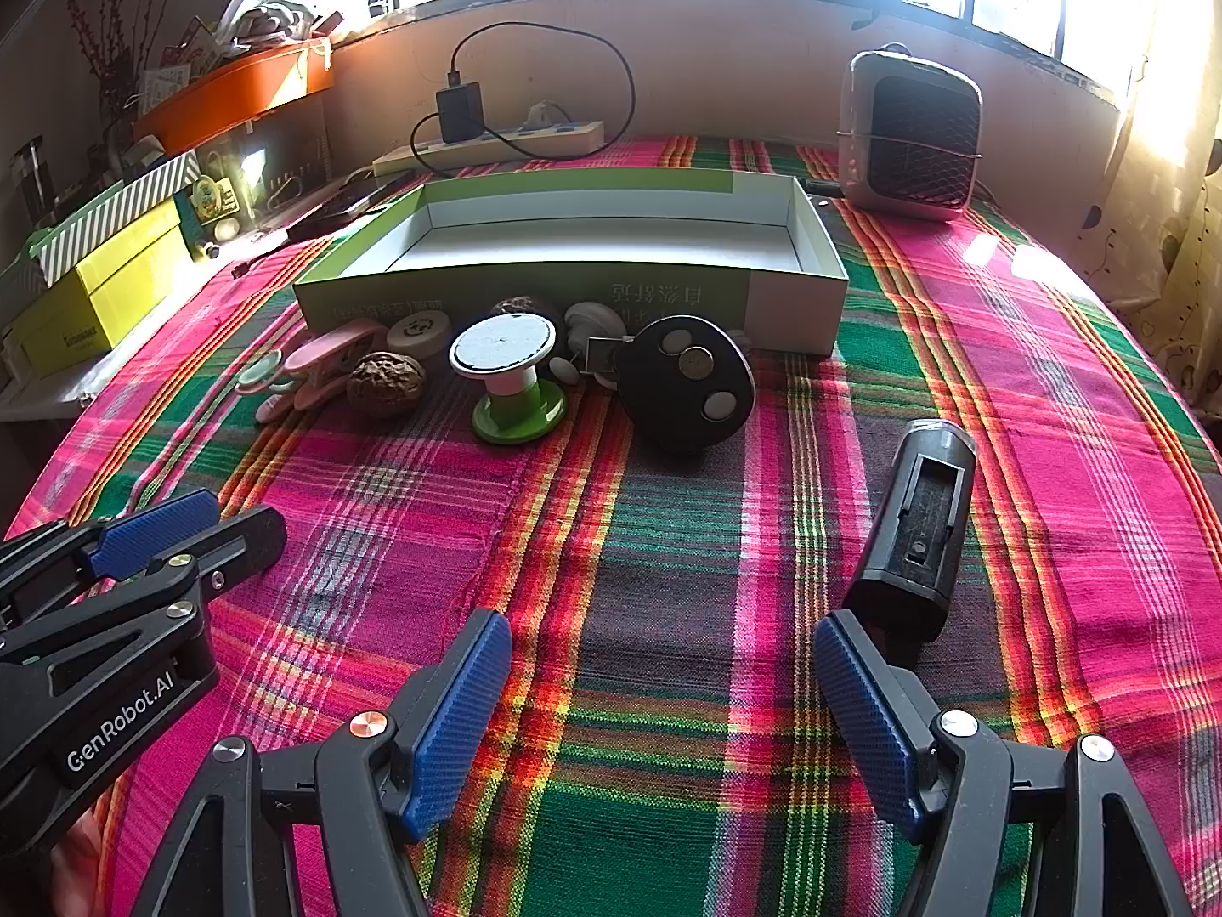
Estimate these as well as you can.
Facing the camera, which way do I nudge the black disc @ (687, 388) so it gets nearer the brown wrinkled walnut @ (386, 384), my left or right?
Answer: Right
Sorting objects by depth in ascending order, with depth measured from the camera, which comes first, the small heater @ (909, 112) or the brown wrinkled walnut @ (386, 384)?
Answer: The brown wrinkled walnut
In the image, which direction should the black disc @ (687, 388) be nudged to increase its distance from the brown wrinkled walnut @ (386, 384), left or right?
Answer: Right
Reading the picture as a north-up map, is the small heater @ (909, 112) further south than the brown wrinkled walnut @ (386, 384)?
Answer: No
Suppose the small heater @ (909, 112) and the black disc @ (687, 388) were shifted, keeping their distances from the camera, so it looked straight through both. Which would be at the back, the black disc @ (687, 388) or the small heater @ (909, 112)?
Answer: The small heater
